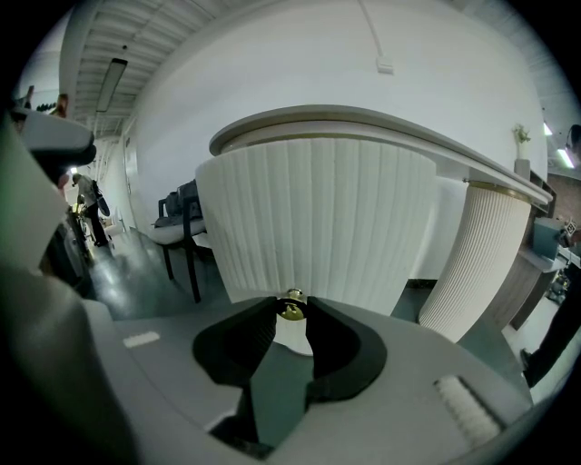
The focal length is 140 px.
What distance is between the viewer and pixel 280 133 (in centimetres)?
15.2

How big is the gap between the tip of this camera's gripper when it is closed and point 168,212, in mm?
1205

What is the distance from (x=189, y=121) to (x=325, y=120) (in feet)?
4.554

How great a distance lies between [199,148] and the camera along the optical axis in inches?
34.34

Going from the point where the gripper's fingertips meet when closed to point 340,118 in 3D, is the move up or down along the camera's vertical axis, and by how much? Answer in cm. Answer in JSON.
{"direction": "up", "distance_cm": 18.0}

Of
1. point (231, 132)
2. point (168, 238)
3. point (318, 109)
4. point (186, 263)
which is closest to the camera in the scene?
point (318, 109)

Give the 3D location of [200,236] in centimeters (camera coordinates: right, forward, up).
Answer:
(-86.7, 115.0, -6.2)

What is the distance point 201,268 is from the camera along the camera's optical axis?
1.059m

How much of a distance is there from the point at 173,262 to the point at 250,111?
1.486 meters

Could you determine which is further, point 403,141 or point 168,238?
point 168,238

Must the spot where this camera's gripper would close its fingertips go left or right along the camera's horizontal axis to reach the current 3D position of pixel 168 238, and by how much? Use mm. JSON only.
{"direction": "left", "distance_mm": 666}

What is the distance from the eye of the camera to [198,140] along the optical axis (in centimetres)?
84.8

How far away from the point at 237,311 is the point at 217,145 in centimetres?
23.9

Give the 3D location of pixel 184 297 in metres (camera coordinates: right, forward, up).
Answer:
(-0.747, 0.751, -0.471)

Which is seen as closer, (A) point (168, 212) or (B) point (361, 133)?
(B) point (361, 133)

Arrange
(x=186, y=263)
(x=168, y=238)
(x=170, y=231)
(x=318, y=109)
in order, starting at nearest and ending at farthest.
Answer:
(x=318, y=109), (x=168, y=238), (x=170, y=231), (x=186, y=263)

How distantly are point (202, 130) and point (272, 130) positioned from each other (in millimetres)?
1136

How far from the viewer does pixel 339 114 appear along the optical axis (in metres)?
0.120

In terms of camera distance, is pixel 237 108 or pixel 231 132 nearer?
pixel 231 132

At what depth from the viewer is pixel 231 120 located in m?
0.726

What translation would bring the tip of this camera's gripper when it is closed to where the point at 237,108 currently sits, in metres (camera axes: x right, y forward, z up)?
(-0.351, 0.579, 0.851)

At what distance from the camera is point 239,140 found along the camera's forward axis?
0.174 meters

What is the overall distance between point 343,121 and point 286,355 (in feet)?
2.331

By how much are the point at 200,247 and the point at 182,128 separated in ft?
3.737

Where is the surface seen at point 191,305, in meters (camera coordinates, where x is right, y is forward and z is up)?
(-0.655, 0.701, -0.492)

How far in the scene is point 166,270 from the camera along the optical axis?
951 mm

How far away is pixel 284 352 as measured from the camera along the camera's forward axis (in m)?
0.448
